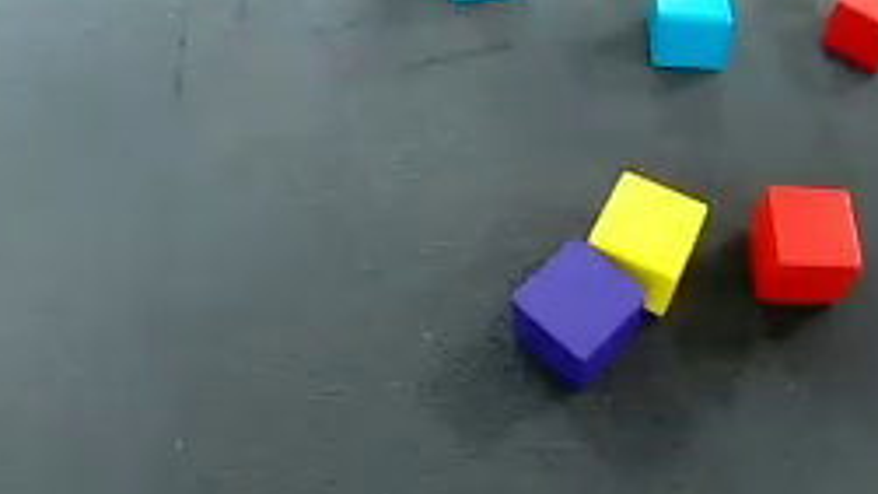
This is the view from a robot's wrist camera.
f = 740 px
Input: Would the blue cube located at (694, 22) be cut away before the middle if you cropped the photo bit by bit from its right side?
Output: Yes.
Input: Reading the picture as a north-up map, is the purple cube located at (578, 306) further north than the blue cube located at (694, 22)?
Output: No.
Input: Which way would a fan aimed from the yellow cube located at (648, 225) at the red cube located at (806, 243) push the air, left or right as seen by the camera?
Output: Right.
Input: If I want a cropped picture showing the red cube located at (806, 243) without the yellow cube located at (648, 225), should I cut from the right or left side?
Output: Left.
